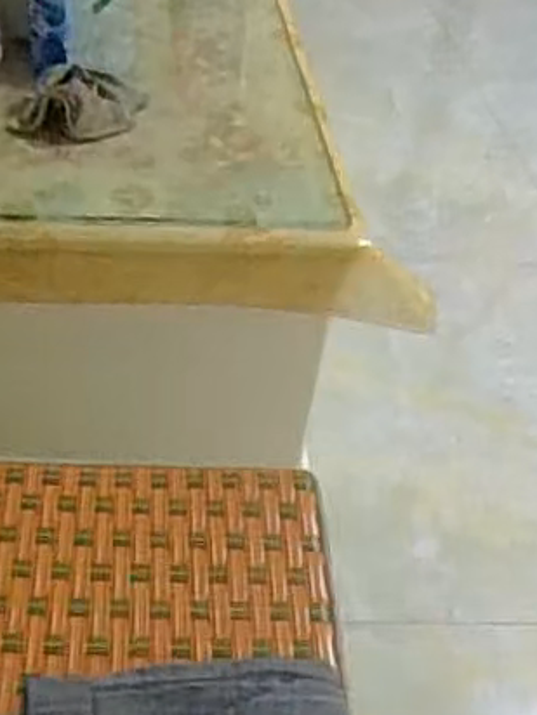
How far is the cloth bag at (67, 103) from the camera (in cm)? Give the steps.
Opposite edges: (11, 105), (133, 127)
Actual size ≈ 15.4 cm
Size in pixels = √((133 − 11)² + (127 − 105)²) = 124 px
Focal length ≈ 1010 px
Depth = focal length × actual size ÷ size in pixels = 1010 × 15.4 ÷ 124 = 125.4 cm
